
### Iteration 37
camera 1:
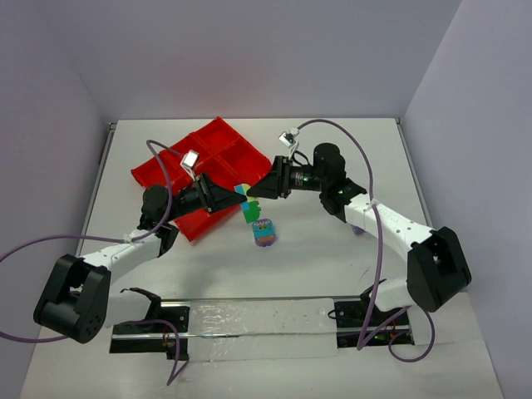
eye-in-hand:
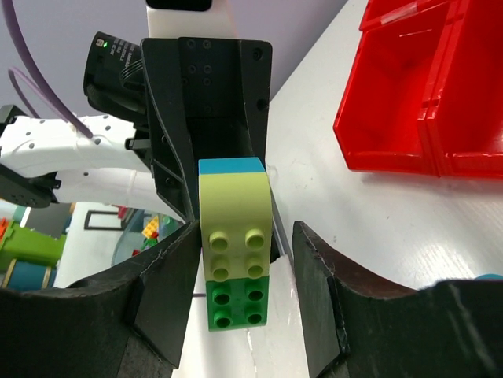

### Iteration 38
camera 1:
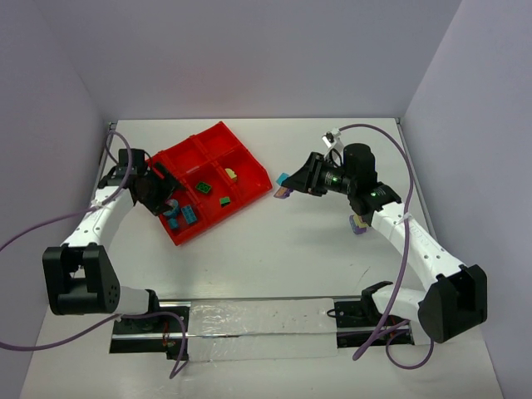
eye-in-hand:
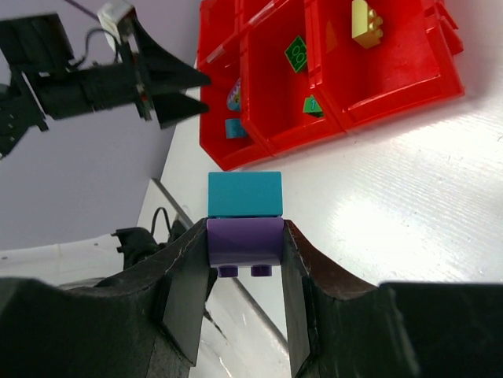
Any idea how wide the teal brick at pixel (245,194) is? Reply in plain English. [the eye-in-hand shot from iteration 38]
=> The breadth of the teal brick at pixel (245,194) is about 0.8 inches.
